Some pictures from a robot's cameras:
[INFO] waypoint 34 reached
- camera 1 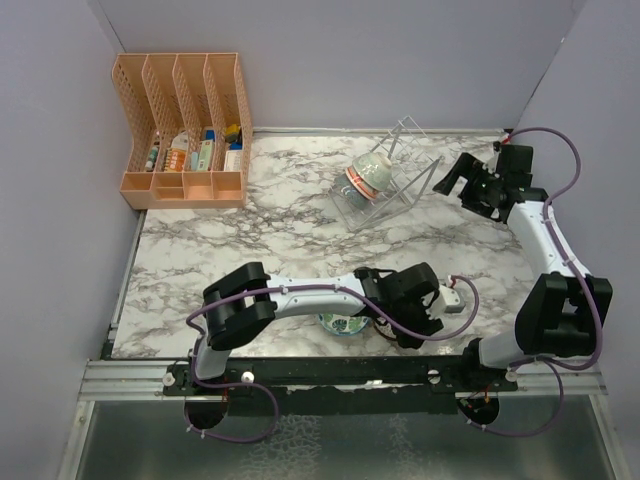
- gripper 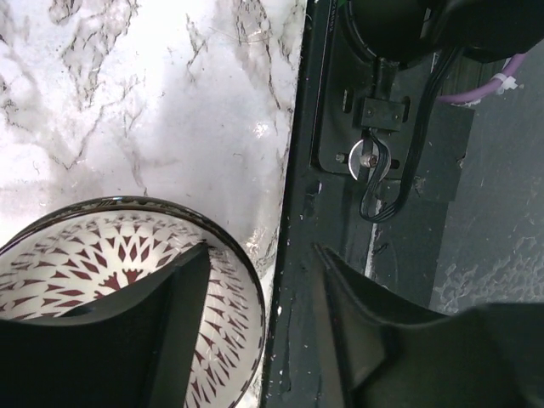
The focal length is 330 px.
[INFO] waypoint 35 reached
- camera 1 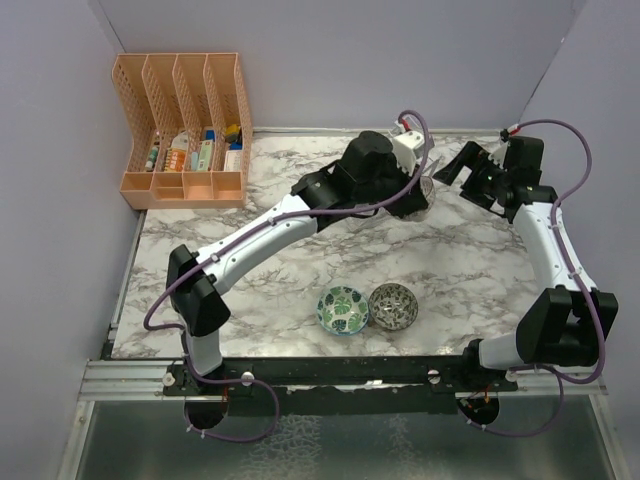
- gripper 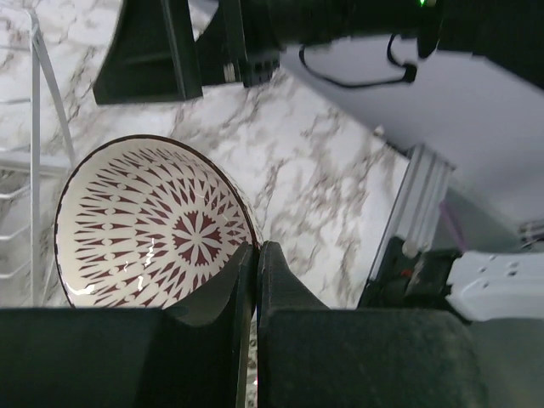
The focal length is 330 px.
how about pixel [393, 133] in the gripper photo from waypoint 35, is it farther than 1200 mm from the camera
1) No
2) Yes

1)

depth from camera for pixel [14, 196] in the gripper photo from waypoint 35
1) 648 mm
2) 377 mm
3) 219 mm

2)

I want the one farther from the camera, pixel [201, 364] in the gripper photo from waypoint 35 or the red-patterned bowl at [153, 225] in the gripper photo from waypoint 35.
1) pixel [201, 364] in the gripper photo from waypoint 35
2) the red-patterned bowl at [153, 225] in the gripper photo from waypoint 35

2)

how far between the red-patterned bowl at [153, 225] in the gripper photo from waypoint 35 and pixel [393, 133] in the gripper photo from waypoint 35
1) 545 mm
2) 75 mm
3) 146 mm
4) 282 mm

1)

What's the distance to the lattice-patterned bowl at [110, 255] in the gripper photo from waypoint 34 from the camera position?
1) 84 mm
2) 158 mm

2)

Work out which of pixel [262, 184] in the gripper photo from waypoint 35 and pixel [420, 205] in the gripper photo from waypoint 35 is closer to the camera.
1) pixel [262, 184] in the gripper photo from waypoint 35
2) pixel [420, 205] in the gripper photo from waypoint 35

1)

